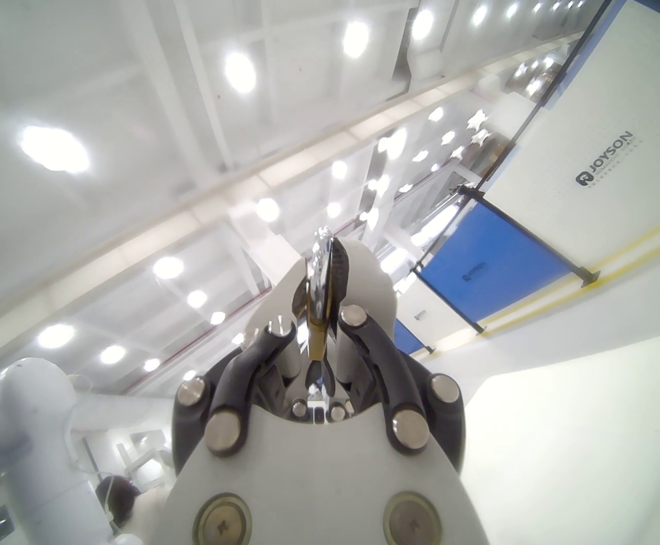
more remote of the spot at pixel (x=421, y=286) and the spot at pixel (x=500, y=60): The spot at pixel (x=500, y=60)
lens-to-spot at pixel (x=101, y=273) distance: 227 centimetres
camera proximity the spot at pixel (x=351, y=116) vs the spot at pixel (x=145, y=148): The spot at pixel (x=145, y=148)
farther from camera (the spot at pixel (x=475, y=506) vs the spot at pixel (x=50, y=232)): The spot at pixel (x=50, y=232)
